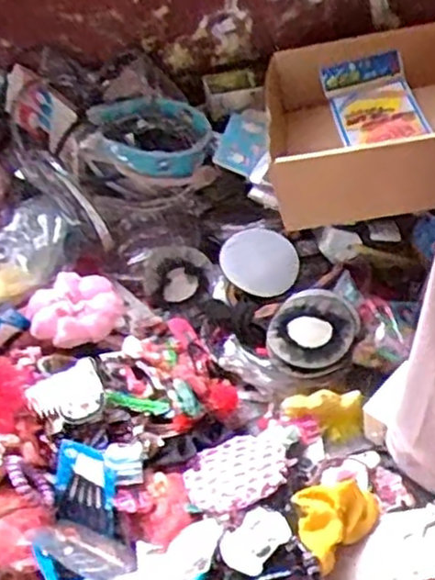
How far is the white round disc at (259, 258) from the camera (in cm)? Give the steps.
Edges: (219, 262), (300, 262)
Physical size ~ 9.6 cm
Size in the image = 300 - 219 = 81 px
Focal length ~ 720 px
Depth = focal length * physical size / size in the image = 720 * 9.6 / 81 = 85.3 cm
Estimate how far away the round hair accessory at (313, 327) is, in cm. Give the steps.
Edges: (266, 333), (359, 333)
Physical size ~ 10.4 cm
Size in the image = 359 - 266 = 93 px
Depth = focal length * physical size / size in the image = 720 * 10.4 / 93 = 80.5 cm
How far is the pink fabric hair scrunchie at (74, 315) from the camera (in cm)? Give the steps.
Edges: (23, 310), (125, 310)
Physical size ~ 11.6 cm
Size in the image = 125 - 23 = 102 px
Depth = focal length * physical size / size in the image = 720 * 11.6 / 102 = 81.9 cm
